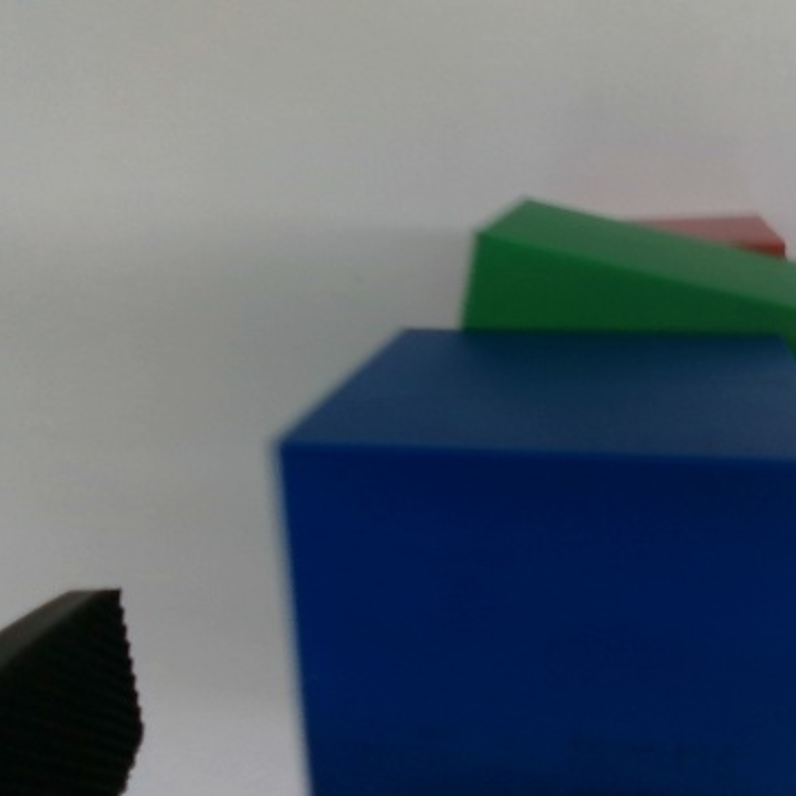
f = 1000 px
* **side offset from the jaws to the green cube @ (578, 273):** 0.2 inches to the right
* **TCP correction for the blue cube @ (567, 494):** 0.0 inches to the right; 0.8 inches up
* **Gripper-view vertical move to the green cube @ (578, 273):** up
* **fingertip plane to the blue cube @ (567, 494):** 0.3 inches
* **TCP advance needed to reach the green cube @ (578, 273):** 2.5 inches
